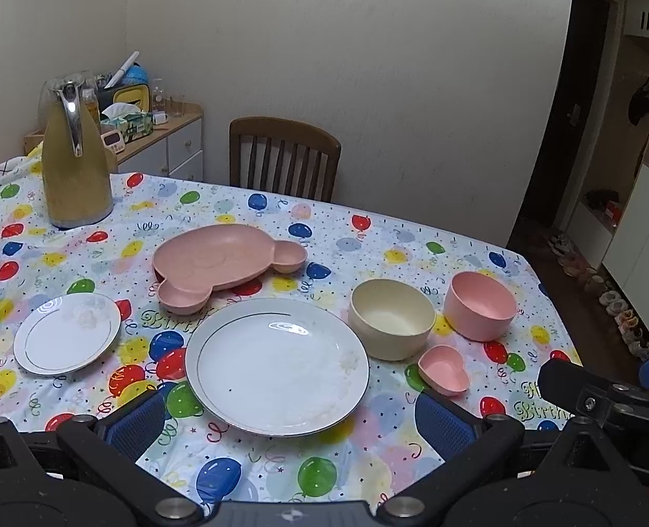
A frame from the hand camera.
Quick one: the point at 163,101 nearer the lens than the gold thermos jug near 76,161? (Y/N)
N
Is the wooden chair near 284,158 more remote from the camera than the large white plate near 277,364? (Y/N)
Y
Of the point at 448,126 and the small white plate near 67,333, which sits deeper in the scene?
the point at 448,126
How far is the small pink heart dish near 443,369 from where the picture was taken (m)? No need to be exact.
around 0.47 metres
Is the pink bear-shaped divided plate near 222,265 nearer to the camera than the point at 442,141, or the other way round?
the pink bear-shaped divided plate near 222,265
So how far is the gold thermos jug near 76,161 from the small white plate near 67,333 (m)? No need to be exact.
around 0.33 metres
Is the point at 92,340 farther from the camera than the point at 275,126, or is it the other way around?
the point at 275,126
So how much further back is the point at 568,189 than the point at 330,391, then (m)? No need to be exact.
around 2.37 metres
